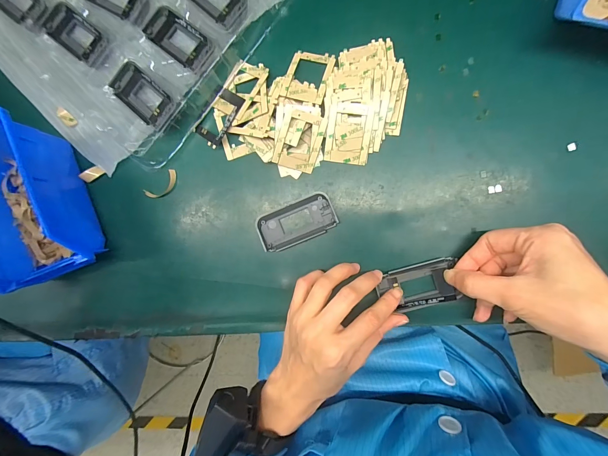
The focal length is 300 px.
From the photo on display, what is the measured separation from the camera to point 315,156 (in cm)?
28.4

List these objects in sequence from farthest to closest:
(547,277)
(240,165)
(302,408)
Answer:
1. (240,165)
2. (302,408)
3. (547,277)

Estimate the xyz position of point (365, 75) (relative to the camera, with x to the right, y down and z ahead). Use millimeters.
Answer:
(55, -136, 266)

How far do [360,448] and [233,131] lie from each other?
299mm

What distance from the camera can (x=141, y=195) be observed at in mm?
310

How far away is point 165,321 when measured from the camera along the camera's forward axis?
31.2 centimetres

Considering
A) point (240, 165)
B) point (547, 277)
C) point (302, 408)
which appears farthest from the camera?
point (240, 165)

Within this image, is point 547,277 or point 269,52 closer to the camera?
point 547,277

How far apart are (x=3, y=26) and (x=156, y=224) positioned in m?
0.263

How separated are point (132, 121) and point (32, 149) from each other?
86 millimetres

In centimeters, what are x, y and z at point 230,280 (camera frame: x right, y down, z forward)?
(-7.4, 5.3, 30.2)

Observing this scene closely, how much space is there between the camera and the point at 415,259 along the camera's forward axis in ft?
0.913

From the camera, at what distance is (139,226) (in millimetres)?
316

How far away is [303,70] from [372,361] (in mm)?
352

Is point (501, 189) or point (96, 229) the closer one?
point (501, 189)

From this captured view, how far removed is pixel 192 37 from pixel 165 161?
0.409ft

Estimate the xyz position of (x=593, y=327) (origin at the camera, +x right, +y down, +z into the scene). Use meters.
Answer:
(0.183, 0.063, 0.189)

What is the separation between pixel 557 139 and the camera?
0.264 metres

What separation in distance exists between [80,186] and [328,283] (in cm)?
28.0

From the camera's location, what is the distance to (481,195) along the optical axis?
271 mm

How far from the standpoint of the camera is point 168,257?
1.036 feet

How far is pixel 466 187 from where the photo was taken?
10.73 inches

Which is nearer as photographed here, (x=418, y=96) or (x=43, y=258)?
(x=418, y=96)
